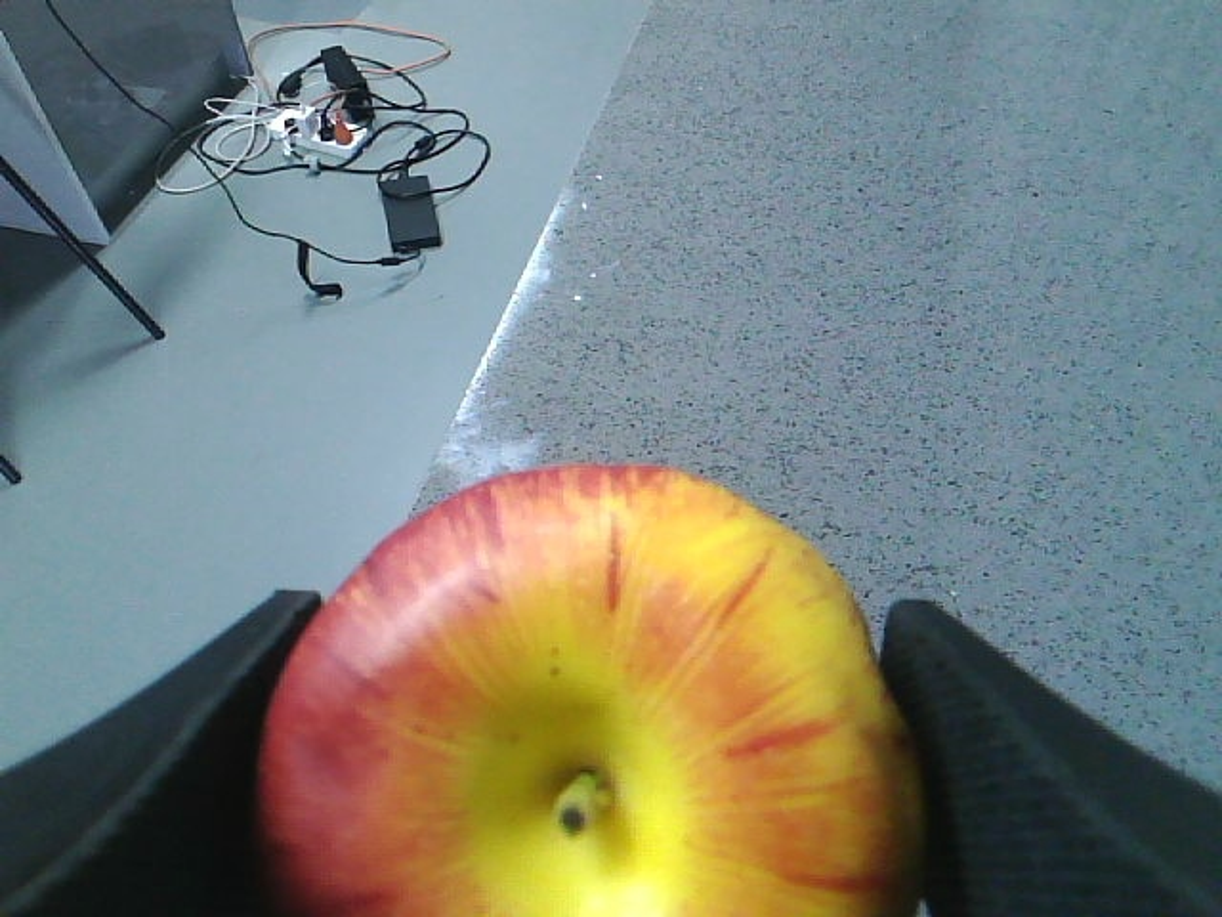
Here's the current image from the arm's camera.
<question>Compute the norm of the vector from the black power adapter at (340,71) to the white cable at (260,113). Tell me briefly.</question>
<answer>roughly 20.9 centimeters</answer>
